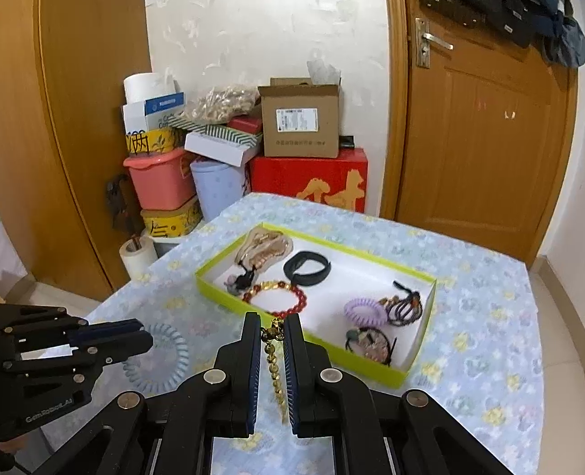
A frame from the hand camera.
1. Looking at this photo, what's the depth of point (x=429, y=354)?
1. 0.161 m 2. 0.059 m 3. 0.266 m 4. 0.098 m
3
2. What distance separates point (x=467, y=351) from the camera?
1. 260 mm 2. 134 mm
1
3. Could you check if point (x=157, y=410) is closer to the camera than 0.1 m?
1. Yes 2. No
1
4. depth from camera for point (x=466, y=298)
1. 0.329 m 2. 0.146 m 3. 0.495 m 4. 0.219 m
1
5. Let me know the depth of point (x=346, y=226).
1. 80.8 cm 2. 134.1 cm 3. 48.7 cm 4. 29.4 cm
3
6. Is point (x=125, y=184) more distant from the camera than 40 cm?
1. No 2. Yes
2
